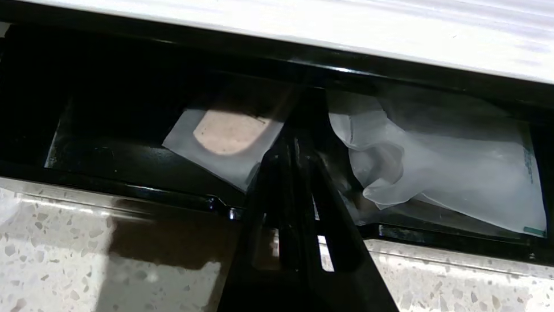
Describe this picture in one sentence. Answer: A black gripper reaches over an open dark drawer holding pale translucent packets, with a speckled light surface below it.
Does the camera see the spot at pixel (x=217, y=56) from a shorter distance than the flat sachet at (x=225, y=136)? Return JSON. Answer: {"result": true}
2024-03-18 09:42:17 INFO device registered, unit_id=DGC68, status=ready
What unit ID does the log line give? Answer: The unit ID in the log line is DGC68.
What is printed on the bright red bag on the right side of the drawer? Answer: The bag on the right isn't red; it is a whitish, translucent one.
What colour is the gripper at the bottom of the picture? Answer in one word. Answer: Black
